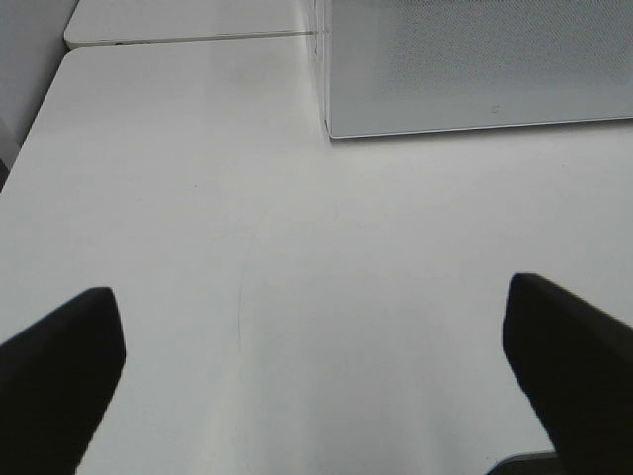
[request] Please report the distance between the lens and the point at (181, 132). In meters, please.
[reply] about 0.566 meters
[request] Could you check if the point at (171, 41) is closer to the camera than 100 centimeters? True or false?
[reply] true
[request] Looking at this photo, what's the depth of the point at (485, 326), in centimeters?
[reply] about 38.9 centimeters
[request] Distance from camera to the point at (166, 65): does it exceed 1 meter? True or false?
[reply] false
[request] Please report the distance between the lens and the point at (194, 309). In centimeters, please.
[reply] about 41.0 centimeters
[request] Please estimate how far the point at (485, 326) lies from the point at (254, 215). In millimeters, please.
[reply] about 230 millimeters
